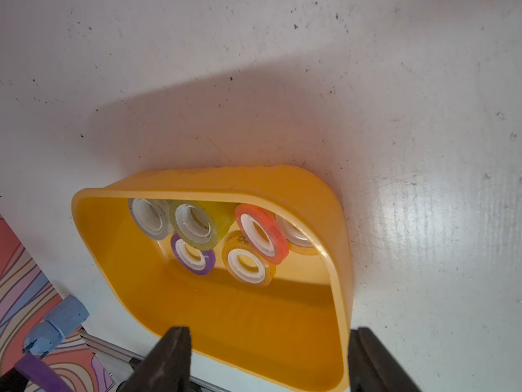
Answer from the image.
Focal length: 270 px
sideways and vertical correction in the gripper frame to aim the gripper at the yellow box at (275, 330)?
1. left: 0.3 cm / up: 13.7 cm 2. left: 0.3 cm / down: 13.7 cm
2
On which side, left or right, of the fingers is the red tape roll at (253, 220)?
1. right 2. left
2
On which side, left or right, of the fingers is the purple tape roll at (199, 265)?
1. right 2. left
2
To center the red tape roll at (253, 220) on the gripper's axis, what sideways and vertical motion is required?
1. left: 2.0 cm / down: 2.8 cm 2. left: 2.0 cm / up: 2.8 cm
1
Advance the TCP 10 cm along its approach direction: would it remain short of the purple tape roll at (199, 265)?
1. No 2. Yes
2
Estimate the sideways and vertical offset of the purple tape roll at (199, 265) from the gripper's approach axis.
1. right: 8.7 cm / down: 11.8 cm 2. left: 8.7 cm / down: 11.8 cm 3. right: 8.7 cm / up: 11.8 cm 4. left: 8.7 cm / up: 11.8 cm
2
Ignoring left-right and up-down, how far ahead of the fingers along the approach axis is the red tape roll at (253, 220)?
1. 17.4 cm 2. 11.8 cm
2
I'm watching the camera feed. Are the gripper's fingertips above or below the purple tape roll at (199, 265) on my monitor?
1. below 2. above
1
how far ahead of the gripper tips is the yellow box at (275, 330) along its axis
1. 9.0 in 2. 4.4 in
2
